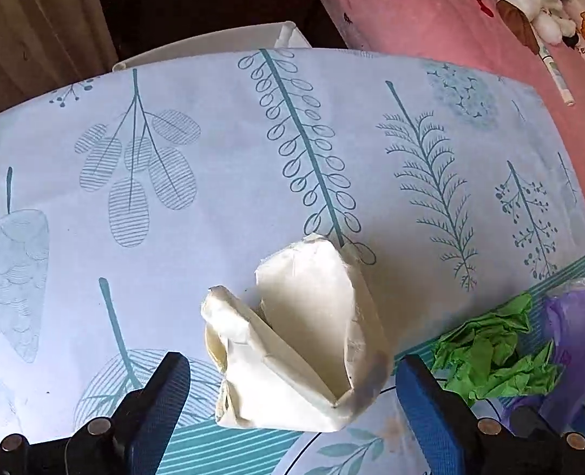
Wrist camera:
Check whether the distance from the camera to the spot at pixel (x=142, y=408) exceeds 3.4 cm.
Yes.
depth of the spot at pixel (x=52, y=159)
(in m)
Approx. 0.165 m.
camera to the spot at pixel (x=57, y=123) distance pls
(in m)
Approx. 0.171 m.
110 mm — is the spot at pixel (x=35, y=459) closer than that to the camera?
Yes.
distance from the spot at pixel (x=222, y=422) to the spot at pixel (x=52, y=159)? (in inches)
Approx. 7.2 in.
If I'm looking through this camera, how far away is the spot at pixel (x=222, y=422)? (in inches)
Approx. 5.5 in.
